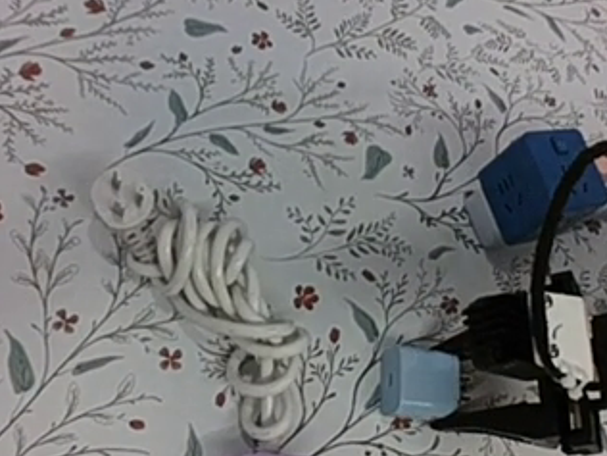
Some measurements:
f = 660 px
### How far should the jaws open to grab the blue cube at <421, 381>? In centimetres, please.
4.8 cm

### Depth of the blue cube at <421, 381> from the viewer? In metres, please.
0.379 m

